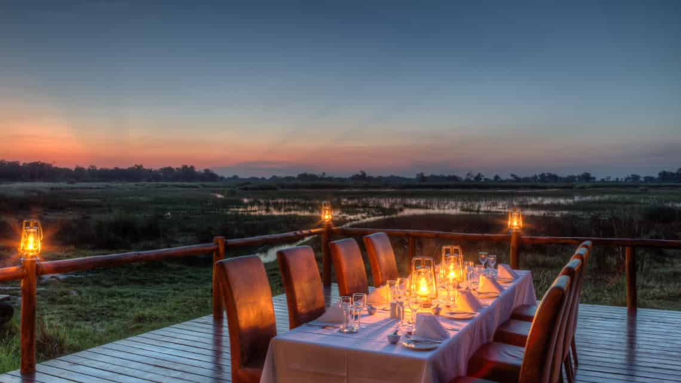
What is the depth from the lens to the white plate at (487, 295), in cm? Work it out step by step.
Opposite edges: (475, 294), (499, 295)
Real size across the line of sight: about 17.0 cm
Apparent size = sqrt((499 - 475)^2 + (295 - 294)^2) = 24 px
Focal length: about 490 px
Distance from the camera = focal length * real size / apparent size = 490 * 17.0 / 24 = 347.1 cm
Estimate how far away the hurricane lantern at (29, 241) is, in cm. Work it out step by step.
Opposite edges: (33, 219), (29, 257)
Real size across the line of sight: about 28.8 cm
Apparent size = sqrt((33 - 29)^2 + (257 - 219)^2) = 38 px
Distance from the camera = focal length * real size / apparent size = 490 * 28.8 / 38 = 371.4 cm
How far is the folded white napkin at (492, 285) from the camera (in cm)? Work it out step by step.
Opposite edges: (477, 289), (504, 289)
Real size across the line of sight: about 19.6 cm
Apparent size = 504 - 477 = 27 px
Distance from the camera = focal length * real size / apparent size = 490 * 19.6 / 27 = 355.7 cm
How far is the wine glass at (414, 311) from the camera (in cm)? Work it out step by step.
Opposite edges: (413, 295), (413, 325)
Real size across the line of sight: about 16.3 cm
Apparent size = 325 - 295 = 30 px
Distance from the camera = focal length * real size / apparent size = 490 * 16.3 / 30 = 266.2 cm
